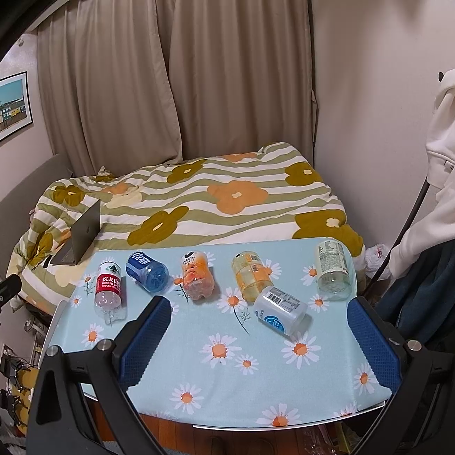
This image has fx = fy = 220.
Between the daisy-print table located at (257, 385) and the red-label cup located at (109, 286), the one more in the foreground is the daisy-print table.
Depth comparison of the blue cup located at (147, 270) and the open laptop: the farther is the open laptop.
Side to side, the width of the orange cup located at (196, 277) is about 2.1 inches.
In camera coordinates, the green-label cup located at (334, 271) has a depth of 14.1 inches.
